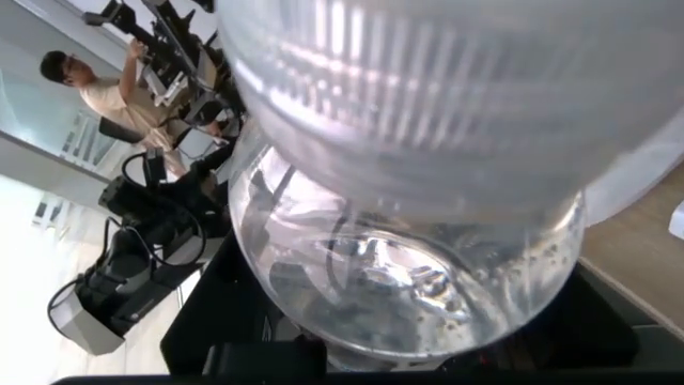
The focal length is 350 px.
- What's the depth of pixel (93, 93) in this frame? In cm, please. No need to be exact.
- I'd say 214 centimetres.
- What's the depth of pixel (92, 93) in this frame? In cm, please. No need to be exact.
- I'd say 214 centimetres.
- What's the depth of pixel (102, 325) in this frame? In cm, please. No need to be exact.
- I'd say 55 centimetres.
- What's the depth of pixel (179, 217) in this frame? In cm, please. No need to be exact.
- I'd say 53 centimetres.
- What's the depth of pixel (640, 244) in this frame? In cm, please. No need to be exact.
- I'd say 44 centimetres.
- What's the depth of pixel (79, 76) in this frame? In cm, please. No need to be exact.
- I'd say 211 centimetres.
